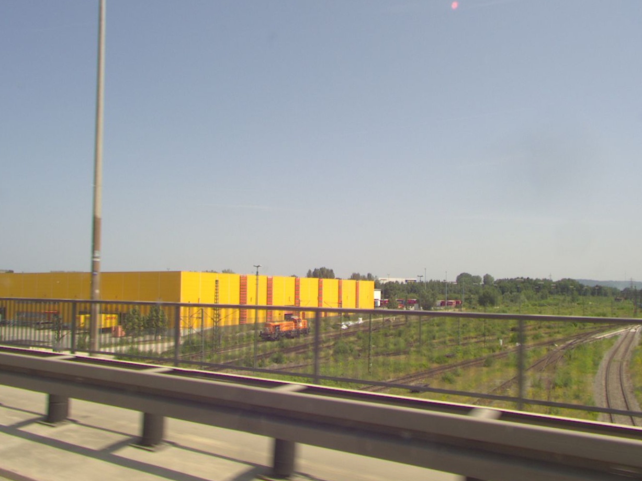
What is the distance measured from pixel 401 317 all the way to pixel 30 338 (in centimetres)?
724

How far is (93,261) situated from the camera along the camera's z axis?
30.1ft

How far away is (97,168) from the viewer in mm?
9342

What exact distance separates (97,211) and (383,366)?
59.7m

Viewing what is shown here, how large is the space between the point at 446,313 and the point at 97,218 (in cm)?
662

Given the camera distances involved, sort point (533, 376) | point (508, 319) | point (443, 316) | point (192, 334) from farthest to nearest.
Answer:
point (533, 376)
point (192, 334)
point (443, 316)
point (508, 319)

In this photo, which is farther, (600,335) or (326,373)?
(326,373)

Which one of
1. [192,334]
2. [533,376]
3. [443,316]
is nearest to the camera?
[443,316]

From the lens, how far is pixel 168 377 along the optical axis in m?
58.3

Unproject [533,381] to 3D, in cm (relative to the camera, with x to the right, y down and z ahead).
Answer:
(2301, 1474, 5497)

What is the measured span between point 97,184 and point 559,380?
5669cm

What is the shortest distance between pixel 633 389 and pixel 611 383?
5.68m

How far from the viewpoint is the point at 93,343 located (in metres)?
9.03

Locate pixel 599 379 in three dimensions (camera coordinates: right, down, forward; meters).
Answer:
(33.78, 16.21, 61.68)

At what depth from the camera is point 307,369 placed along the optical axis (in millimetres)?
60053

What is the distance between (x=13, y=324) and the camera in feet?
31.9

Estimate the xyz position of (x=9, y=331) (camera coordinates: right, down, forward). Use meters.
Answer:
(-5.99, 1.68, 9.75)

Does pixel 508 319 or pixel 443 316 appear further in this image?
pixel 443 316

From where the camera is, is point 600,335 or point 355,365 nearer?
point 600,335

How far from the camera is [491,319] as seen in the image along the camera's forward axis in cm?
541

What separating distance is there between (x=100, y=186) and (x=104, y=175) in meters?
0.28

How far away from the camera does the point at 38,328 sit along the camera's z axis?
31.0 ft

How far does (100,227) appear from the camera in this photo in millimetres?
9294
